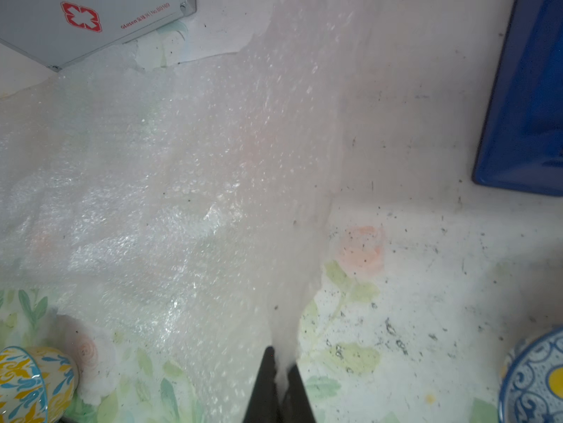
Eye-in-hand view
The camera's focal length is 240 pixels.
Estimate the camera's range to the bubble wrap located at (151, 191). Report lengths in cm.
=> 29.1 centimeters.
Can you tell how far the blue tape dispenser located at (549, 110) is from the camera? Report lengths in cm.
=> Roughly 14.4 centimeters from the viewpoint.
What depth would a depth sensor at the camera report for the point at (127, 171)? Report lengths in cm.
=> 30.5 centimeters, roughly.
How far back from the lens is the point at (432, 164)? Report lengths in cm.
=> The point at (432, 164) sits about 20.3 centimeters away.
